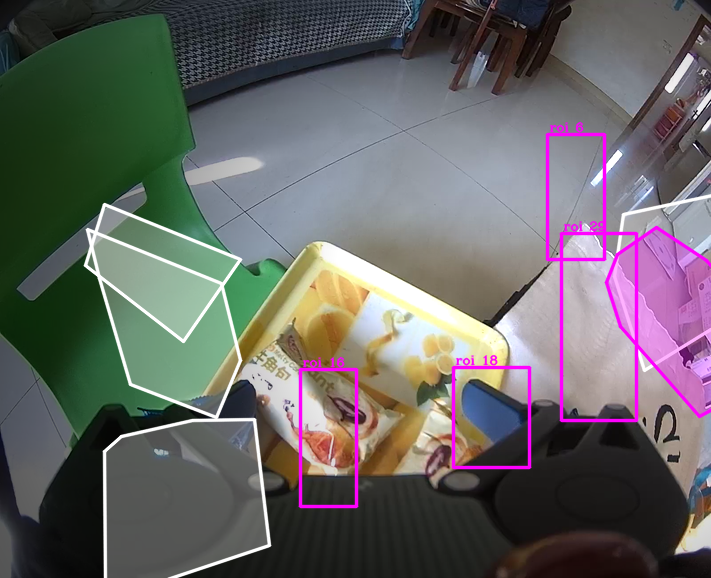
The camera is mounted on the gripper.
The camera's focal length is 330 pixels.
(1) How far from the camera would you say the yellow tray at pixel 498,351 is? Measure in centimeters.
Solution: 31.2
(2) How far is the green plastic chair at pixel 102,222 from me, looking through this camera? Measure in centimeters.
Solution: 59.4
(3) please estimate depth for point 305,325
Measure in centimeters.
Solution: 29.1
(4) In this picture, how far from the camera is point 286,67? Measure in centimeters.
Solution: 92.0
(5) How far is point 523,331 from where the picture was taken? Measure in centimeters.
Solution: 31.2
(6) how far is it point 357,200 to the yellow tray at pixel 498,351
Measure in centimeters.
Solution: 54.4
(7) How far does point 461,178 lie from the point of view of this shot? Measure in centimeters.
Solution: 88.1
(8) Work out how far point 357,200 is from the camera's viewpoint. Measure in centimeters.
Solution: 74.6
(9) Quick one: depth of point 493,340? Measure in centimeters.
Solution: 31.7
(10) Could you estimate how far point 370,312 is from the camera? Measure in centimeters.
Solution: 31.1
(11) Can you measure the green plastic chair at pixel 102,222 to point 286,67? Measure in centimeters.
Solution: 79.9
